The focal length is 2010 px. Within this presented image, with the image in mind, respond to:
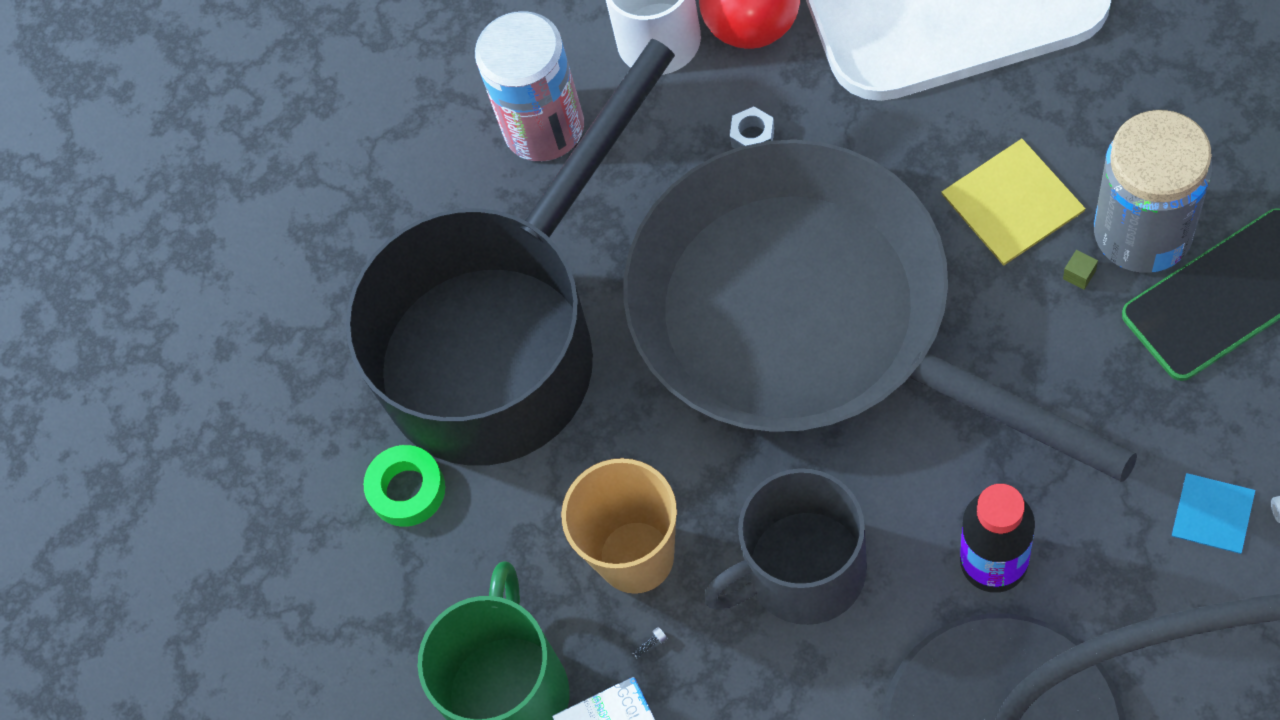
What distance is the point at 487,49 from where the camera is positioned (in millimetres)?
1505

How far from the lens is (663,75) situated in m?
1.620

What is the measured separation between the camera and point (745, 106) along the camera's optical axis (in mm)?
1599

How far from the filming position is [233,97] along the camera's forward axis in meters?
1.662

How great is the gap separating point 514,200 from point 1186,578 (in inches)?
23.13

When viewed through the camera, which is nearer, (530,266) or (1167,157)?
(1167,157)

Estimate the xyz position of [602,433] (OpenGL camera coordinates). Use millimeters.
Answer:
(-28, -55, -1500)

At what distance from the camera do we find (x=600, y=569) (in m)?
1.373

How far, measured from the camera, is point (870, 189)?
1525mm

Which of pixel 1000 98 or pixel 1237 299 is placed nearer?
pixel 1237 299

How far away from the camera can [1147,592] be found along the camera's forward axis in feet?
4.595

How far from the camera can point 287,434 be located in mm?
1531

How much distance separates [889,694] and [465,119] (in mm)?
583

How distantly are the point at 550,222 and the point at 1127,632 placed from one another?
532 millimetres

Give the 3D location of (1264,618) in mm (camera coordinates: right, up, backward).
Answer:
(351, -145, -1129)

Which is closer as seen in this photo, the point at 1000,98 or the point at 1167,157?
the point at 1167,157

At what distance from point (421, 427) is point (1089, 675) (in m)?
0.498

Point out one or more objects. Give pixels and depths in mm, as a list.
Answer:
- cup (622, 523): 1461 mm
- tile (1213, 513): 1415 mm
